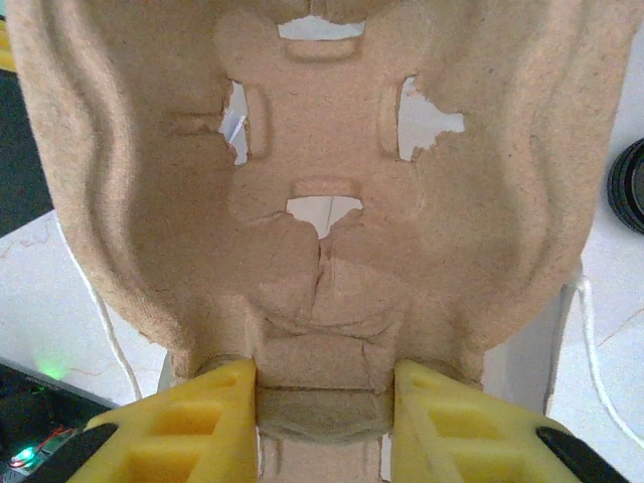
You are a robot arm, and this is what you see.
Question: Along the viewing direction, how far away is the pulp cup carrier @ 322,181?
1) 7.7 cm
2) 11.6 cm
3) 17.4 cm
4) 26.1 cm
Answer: 2

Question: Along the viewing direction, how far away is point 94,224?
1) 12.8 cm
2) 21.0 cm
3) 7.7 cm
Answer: 3

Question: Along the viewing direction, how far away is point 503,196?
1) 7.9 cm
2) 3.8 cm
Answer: 1

